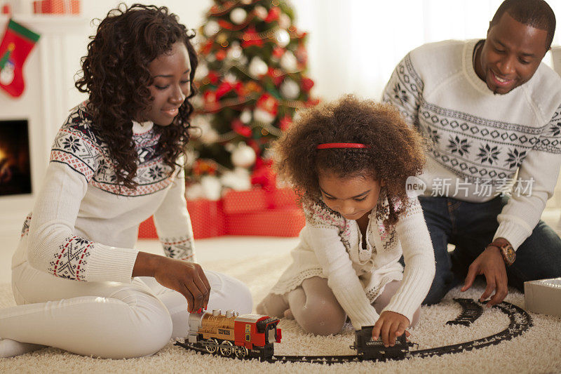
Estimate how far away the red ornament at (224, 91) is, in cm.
324.8
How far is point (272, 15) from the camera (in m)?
3.273
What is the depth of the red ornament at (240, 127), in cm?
324.2
